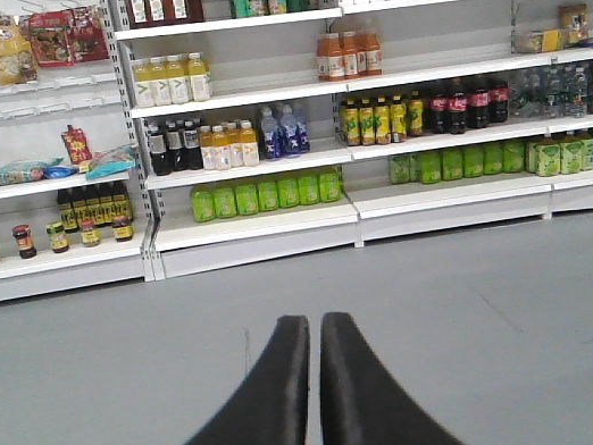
Range to pixel (243,166)?
A: 14.67 meters B: 2.40 meters C: 4.38 meters D: 8.02 meters
-> B
What's the camera's distance to pixel (6,258)?
A: 2.42 meters B: 1.45 meters
-> A
what depth is pixel (301,150) at
A: 3.51 meters B: 1.25 meters C: 2.49 meters D: 1.76 meters
-> C
How far do you reckon pixel (301,150) is from pixel (6,258)?
A: 2.13 meters B: 1.33 meters
-> B
What's the camera depth reading for pixel (482,73)?
A: 4.69 meters B: 1.43 meters C: 2.59 meters
-> C
Distance of pixel (424,141) from the lens?
A: 5.41 meters B: 0.51 meters C: 2.46 meters D: 1.12 meters
-> C
How far into the scene is pixel (336,190), counting from the camera?
A: 4.35 meters B: 2.58 meters
-> B
Measure how far pixel (192,42) and pixel (243,166) are from each other.
A: 0.59 meters B: 0.36 meters
-> A
